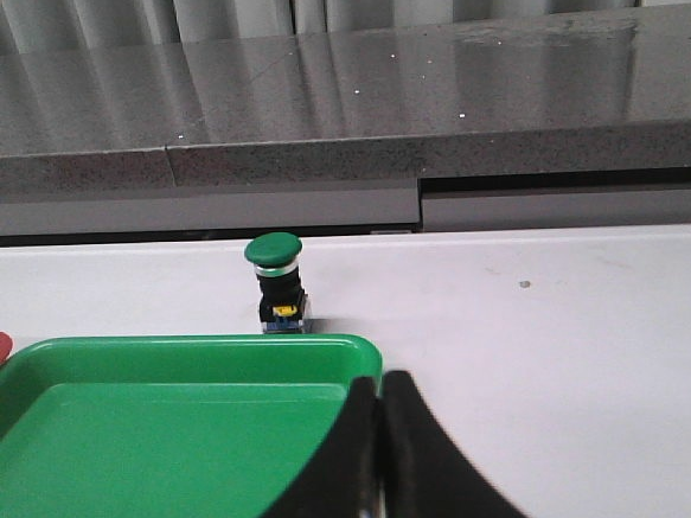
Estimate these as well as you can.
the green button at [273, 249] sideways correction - 7 centimeters to the left
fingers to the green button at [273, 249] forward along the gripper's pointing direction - 27 centimeters
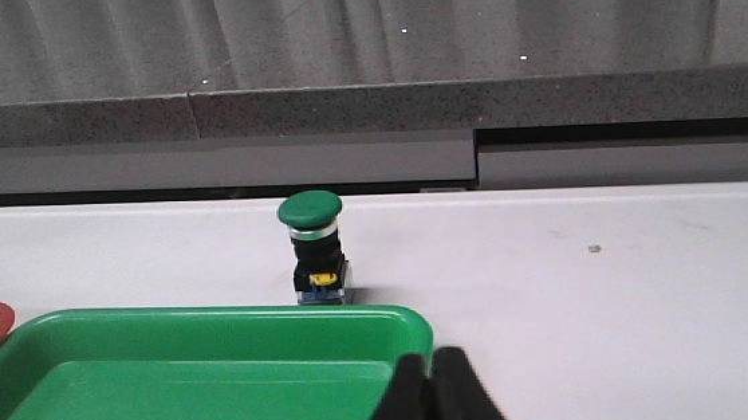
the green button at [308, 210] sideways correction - 7 centimeters to the left
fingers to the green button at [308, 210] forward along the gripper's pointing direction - 27 centimeters
